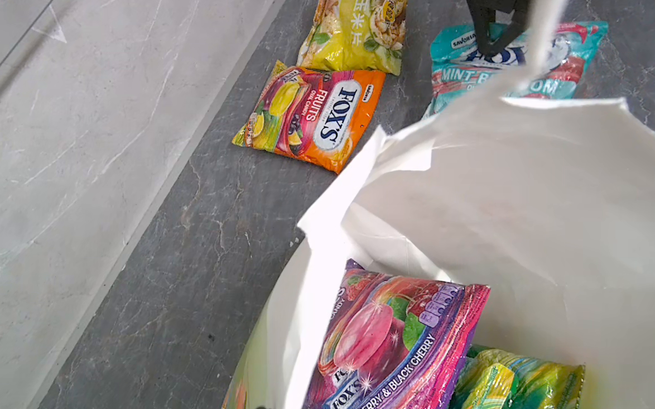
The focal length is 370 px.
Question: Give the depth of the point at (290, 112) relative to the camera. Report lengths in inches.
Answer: The depth is 18.5 inches.

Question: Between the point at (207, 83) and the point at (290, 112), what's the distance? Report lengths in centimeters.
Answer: Around 17.9 centimeters, point to point.

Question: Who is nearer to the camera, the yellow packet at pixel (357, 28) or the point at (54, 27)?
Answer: That's the point at (54, 27).

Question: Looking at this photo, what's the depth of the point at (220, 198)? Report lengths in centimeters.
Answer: The depth is 47.3 centimeters.

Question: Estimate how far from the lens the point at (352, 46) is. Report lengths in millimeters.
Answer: The camera is 484 millimeters from the point at (352, 46).

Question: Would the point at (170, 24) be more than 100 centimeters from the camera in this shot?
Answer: No.

